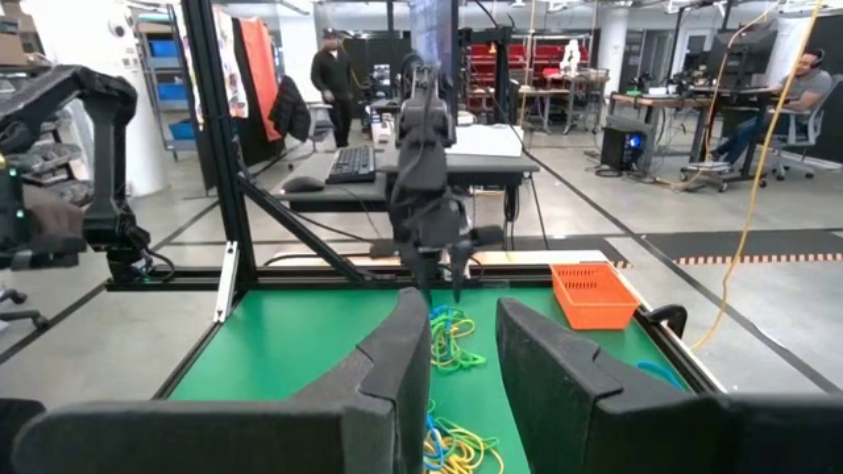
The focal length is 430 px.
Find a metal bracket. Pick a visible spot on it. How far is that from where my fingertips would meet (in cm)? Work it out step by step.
Where the fingertips would meet: pixel (467, 312), depth ≈ 10.9 cm
Metal bracket: pixel (232, 252), depth ≈ 78.4 cm
Ahead = object depth − fingertip depth = 78.4 − 10.9 = 67.5 cm
Right of the fingertips ≈ -36.5 cm
Down from the fingertips ≈ 0.5 cm
Distance = √(ahead² + right² + down²) = √(67.5² + (-36.5)² + 0.5²) = 76.7 cm
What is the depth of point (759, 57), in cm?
350.0
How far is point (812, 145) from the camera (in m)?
4.282
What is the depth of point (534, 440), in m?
0.082
